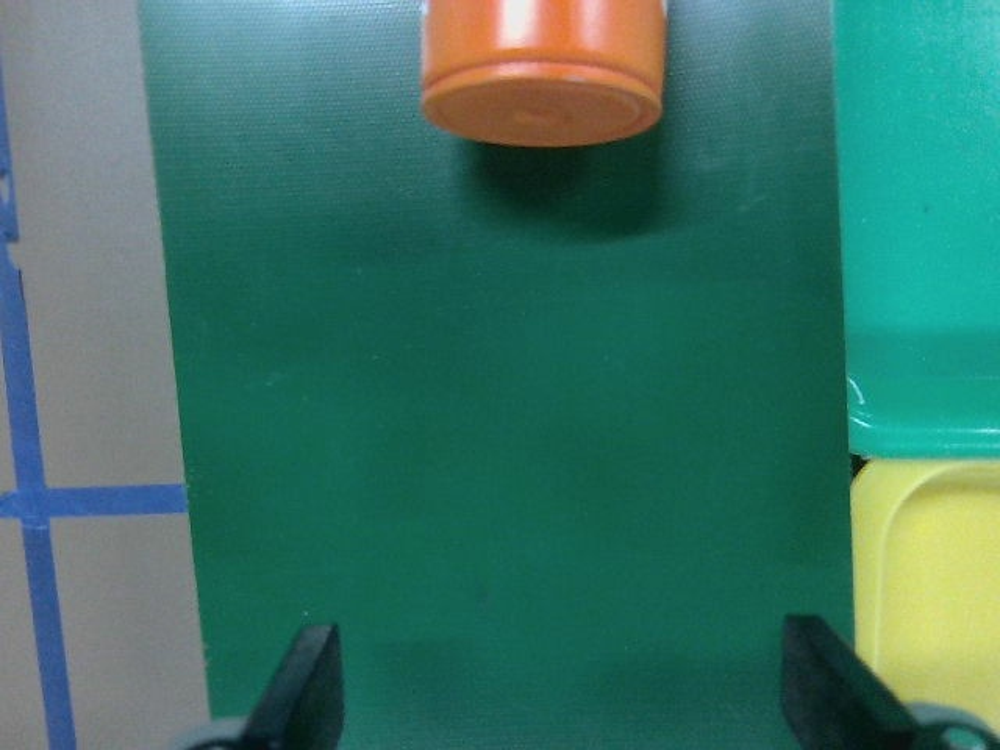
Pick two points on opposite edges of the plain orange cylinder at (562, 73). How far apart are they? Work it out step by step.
Real size ≈ 4.5 cm
Opposite edges: (422, 73), (664, 73)
Apparent size = 664 − 422 = 242 px
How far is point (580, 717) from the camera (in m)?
0.167
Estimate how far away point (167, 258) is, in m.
0.161
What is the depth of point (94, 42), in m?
0.232
